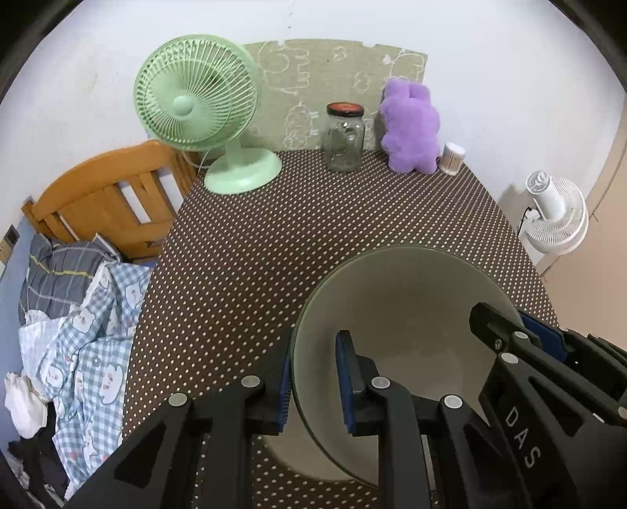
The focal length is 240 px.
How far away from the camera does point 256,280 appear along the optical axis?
0.321 metres

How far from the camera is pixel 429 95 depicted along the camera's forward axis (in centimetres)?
38.9

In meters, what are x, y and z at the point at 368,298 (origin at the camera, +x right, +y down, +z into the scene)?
(0.028, 0.013, 0.124)

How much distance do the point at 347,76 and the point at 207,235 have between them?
1.434ft

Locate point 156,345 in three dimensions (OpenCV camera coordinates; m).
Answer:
(-0.213, 0.097, 0.261)

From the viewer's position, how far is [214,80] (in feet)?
0.720

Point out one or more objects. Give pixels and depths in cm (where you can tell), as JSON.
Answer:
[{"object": "green desk fan", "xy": [195, 93], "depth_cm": 22.9}, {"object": "purple plush toy", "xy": [410, 125], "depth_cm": 39.9}, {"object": "grey-green bowl", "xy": [403, 313], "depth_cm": 13.1}, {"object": "glass jar", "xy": [344, 137]}, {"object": "dotted brown tablecloth", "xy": [313, 219], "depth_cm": 38.8}]

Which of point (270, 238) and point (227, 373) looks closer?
point (227, 373)

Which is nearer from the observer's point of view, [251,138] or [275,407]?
[275,407]

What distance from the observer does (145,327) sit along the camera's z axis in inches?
10.76

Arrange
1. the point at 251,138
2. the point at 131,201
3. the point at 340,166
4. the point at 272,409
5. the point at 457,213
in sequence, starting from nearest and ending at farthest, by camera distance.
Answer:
the point at 272,409, the point at 457,213, the point at 340,166, the point at 251,138, the point at 131,201

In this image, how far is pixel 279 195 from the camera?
0.427m

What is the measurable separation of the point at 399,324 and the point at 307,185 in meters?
0.375

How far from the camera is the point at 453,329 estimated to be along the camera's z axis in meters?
0.127

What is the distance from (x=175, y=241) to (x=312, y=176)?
0.289 meters

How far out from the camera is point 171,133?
280 mm

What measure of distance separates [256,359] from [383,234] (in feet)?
0.859

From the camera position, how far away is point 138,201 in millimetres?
575
